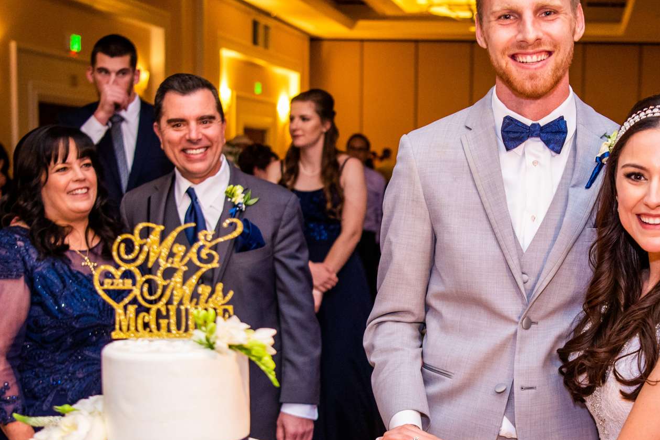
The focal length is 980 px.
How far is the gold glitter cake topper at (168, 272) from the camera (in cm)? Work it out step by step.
Edge pixels: (98, 291), (232, 291)
True size ≈ 19.4 cm
Size in pixels = 232 - 98 = 134 px
Distance from the camera = focal length · true size / size in pixels = 980 · 19.4 / 134 = 141.9 cm
